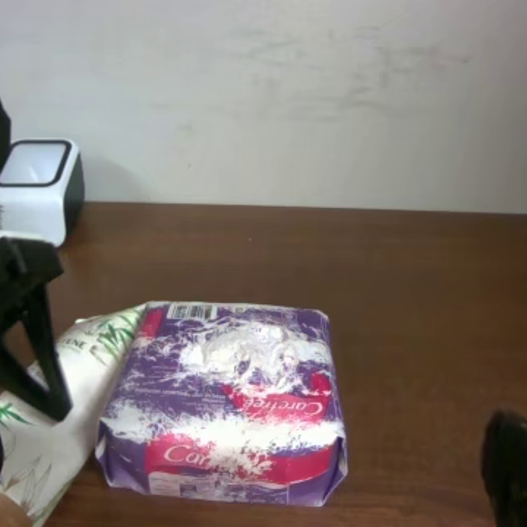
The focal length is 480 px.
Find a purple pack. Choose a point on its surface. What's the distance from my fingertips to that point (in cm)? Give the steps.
Where the fingertips would meet: at (233, 436), depth: about 9.5 cm
Purple pack: at (220, 425), depth: about 24.1 cm
Ahead = object depth - fingertip depth = 24.1 - 9.5 = 14.6 cm
Right of the fingertips: about -0.7 cm
Down from the fingertips: about 4.8 cm
Straight-line distance = sqrt(ahead^2 + right^2 + down^2) = sqrt(14.6^2 + (-0.7)^2 + 4.8^2) = 15.4 cm
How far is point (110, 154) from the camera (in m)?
0.609
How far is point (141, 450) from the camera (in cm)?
24.2
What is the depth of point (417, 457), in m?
0.293
